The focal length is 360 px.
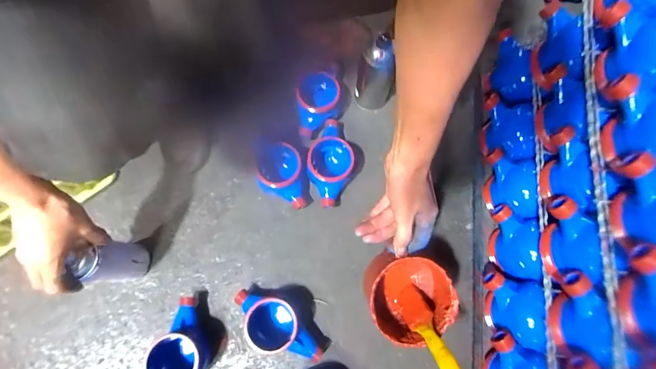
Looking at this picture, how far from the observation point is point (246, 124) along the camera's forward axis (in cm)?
71.5

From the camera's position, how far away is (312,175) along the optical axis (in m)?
0.65

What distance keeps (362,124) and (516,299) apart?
1.367 ft

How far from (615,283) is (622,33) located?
0.25 meters

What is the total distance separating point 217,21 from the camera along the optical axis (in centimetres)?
74.6

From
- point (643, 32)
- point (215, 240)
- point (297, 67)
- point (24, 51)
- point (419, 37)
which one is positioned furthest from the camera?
point (297, 67)

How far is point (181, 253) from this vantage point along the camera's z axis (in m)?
0.64

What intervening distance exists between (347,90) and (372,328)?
452mm

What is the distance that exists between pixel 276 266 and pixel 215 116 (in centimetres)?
31.6

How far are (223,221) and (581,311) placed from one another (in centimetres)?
53.8

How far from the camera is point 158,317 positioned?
2.009 feet

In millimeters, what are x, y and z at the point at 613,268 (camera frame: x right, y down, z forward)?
(278, 82, 355)

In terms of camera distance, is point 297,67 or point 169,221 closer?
point 169,221

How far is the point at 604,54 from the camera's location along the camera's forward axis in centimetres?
40.8

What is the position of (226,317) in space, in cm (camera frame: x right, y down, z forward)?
(-17.0, 22.3, 61.1)

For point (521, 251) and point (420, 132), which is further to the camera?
point (521, 251)

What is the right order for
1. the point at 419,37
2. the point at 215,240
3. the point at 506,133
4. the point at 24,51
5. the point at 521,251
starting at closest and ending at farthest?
the point at 24,51 → the point at 419,37 → the point at 521,251 → the point at 506,133 → the point at 215,240

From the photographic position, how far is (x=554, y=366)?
1.304 feet

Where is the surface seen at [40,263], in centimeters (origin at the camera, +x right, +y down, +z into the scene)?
(-33.8, 9.3, 42.8)

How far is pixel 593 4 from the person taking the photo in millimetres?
430

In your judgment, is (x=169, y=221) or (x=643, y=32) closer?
(x=643, y=32)

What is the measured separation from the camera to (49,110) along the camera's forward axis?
26.0cm

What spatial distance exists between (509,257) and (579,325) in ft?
0.38
